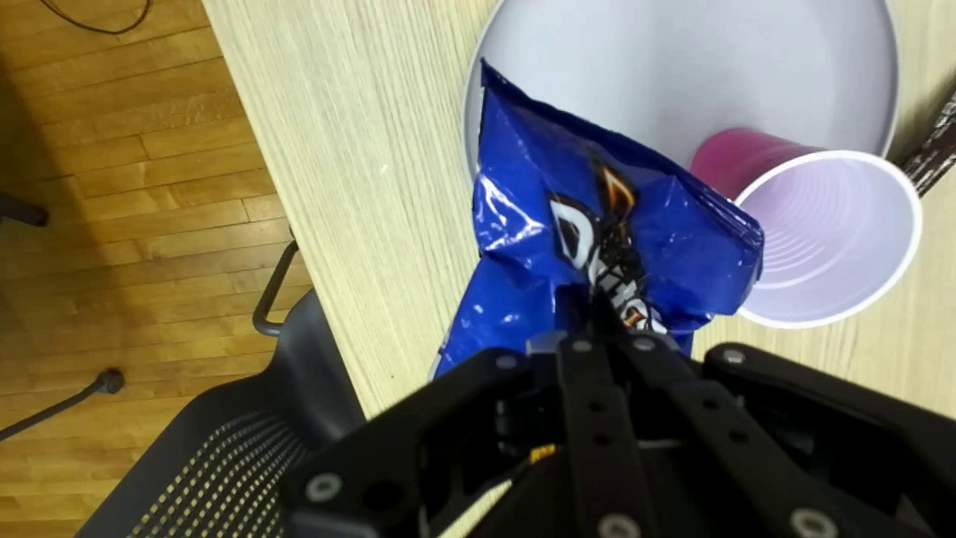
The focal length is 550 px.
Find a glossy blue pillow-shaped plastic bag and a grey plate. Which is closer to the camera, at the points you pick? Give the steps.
Glossy blue pillow-shaped plastic bag: pixel (602, 223), depth ≈ 15.1 cm
Grey plate: pixel (675, 69), depth ≈ 34.4 cm
Depths: 15.1 < 34.4
Answer: glossy blue pillow-shaped plastic bag
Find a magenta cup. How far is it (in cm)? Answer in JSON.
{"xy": [831, 200], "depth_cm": 28.4}
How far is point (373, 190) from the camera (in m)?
0.409
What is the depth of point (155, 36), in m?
1.080
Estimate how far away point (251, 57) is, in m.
0.379
